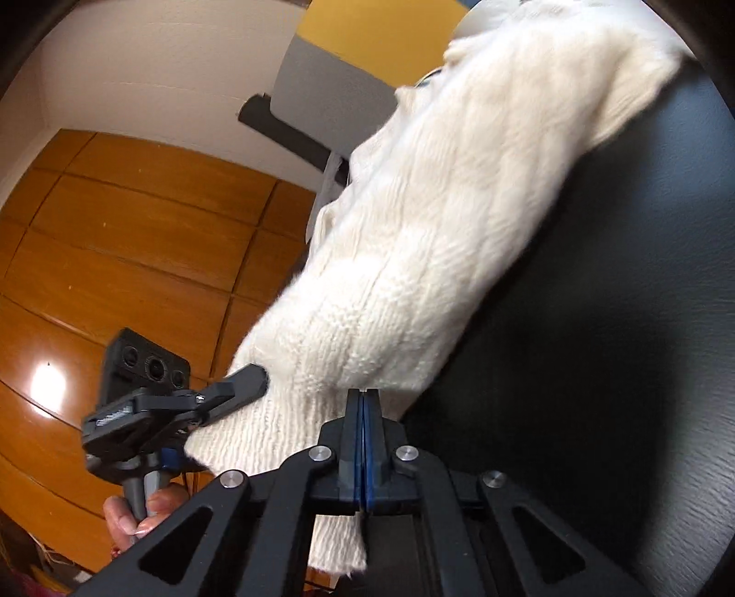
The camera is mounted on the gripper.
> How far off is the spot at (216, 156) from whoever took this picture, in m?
1.329
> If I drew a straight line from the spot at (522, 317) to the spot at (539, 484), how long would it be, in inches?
3.2
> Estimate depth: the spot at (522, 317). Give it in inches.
4.9
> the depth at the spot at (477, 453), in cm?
12.4
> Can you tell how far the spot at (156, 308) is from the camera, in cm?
100.8
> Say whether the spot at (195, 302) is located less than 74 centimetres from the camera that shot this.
nope
